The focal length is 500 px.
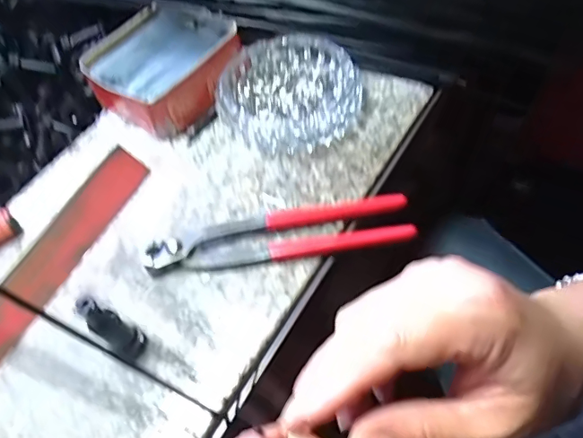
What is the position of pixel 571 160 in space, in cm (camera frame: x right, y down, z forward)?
(86.9, -18.2, 154.7)

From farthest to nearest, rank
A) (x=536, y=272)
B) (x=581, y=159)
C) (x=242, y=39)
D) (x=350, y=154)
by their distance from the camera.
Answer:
(x=581, y=159)
(x=536, y=272)
(x=242, y=39)
(x=350, y=154)

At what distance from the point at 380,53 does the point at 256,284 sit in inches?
9.75

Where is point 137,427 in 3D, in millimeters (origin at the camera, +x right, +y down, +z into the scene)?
(-97, 131, 314)

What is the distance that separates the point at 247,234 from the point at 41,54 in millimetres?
295

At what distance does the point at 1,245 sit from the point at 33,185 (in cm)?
6.3

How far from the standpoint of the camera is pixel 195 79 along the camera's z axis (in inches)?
17.58

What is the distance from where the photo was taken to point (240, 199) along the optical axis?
1.325 ft

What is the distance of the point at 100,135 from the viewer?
0.470m

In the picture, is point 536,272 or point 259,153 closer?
point 259,153

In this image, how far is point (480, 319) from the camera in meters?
0.174

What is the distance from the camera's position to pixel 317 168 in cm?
41.5

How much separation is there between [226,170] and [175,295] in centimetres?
11.9

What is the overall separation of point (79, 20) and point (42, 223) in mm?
227

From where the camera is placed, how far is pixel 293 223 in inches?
14.92

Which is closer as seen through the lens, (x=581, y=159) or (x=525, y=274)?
(x=525, y=274)

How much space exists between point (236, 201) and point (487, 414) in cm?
26.3

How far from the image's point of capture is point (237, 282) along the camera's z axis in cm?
35.9

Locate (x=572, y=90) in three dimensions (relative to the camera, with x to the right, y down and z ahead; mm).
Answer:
(719, -329, 1275)

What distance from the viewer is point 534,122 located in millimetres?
1404

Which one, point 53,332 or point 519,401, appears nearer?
point 519,401

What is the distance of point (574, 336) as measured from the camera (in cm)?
20.8

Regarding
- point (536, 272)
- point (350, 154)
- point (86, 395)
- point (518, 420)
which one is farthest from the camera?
point (536, 272)
